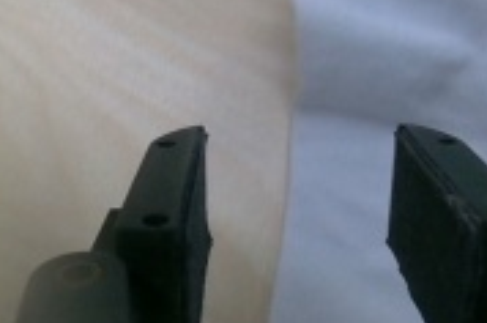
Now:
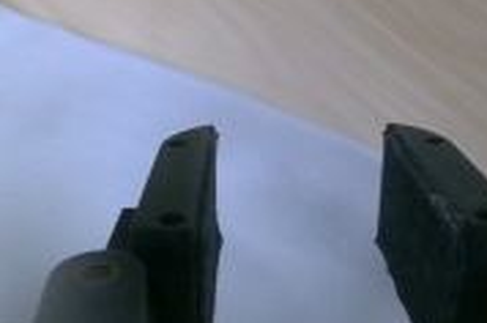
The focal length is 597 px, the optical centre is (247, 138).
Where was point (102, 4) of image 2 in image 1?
out of view
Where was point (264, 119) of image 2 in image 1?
[43, 139]
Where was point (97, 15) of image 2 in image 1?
out of view
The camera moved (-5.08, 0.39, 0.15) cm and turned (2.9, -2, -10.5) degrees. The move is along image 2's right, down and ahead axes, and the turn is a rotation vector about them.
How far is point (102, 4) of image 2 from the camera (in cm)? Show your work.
In image 1: out of view, so can't triangulate
Depth ≈ 15.9 cm
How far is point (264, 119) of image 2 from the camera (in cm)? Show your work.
In image 1: (43, 139)
Lens distortion: small
Without the rotation = (43, 139) rotated by (-2.9, 2, 10.5) degrees = (66, 134)
Shift in x = 66 - 264 = -198 px
Pixels from centre = 66 - 247 = -181 px
Depth = (focal length · move right - pixels from centre · move ahead) / shift = (597 · (-5.08) - (-181) · 0.15) / (-198) = (-3032.76 - (-27.15)) / (-198) = -3005.61 / (-198) = 15.2 cm
